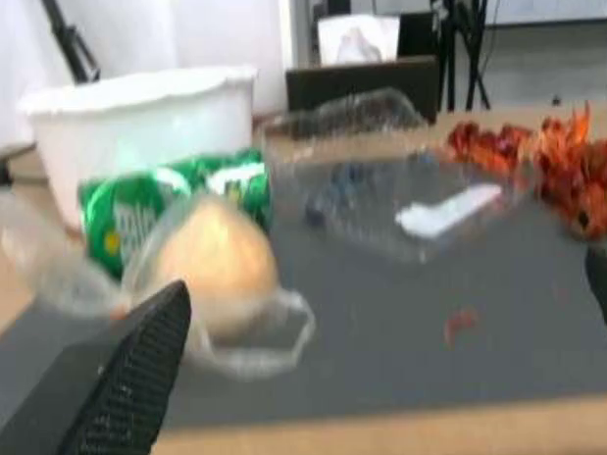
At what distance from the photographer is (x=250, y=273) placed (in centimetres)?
28.5

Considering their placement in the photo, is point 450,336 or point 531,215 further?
point 531,215

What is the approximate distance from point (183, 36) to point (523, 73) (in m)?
2.34

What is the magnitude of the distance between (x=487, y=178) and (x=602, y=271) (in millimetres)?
387

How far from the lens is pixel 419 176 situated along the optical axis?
487 mm

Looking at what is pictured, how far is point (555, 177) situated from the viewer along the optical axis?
421mm

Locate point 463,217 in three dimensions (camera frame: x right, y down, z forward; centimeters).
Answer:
(14.0, -0.7, 40.5)

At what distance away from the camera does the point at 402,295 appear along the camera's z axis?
0.31 meters

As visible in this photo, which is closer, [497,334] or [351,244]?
[497,334]

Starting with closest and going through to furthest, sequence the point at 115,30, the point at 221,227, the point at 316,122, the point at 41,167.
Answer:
the point at 221,227
the point at 316,122
the point at 41,167
the point at 115,30

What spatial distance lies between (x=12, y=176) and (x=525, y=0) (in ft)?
7.89

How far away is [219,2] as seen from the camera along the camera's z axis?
30.49 inches

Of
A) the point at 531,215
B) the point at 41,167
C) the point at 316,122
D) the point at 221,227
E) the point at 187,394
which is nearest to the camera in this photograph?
the point at 187,394

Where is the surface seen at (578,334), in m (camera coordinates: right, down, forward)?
(0.156, 0.046, 0.256)

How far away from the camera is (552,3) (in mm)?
2336

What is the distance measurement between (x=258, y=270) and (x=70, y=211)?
0.26m

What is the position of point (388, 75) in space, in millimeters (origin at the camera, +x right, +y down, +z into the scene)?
(131, -173, 716)

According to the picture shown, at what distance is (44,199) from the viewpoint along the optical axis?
58.0 centimetres

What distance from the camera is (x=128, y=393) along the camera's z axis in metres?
0.09

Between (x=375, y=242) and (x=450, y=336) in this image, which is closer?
(x=450, y=336)

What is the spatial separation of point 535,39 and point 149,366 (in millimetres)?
2886

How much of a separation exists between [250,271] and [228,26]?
0.57 meters

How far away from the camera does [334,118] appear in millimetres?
512
